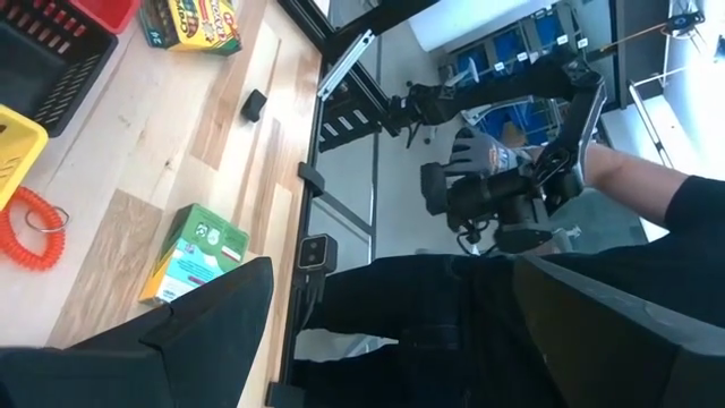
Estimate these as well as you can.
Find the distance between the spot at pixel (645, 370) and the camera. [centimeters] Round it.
6 cm
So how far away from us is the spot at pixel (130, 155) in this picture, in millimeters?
347 mm
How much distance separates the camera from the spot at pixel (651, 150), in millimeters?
4333 mm
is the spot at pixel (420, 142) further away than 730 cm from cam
no
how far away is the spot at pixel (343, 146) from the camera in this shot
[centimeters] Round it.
237 cm
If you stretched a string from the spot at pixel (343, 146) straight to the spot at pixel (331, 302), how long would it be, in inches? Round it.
64 in
